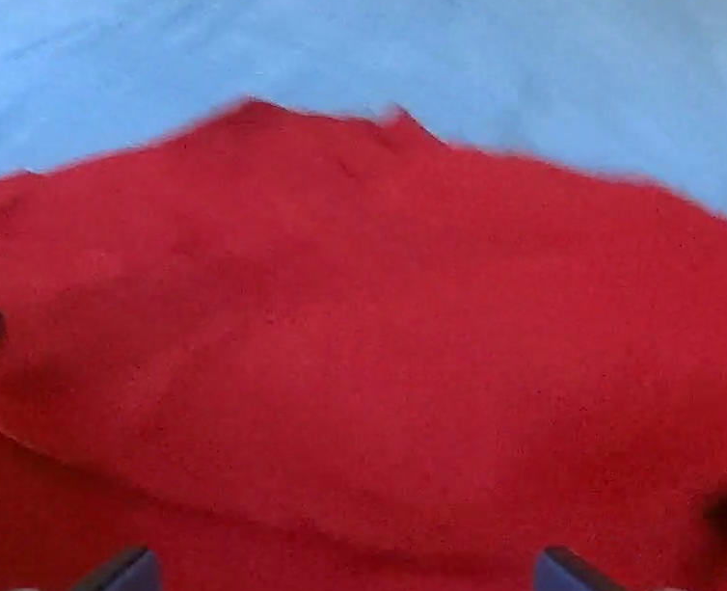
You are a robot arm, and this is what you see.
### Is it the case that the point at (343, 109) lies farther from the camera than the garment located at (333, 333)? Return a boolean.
true

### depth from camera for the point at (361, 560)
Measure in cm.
Roughly 18.7 cm from the viewpoint.

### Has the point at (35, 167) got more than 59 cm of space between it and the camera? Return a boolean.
false

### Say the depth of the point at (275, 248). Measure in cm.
Its depth is about 30.6 cm.

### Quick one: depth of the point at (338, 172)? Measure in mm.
The camera is 340 mm from the point at (338, 172).

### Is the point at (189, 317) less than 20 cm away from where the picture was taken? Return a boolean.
false

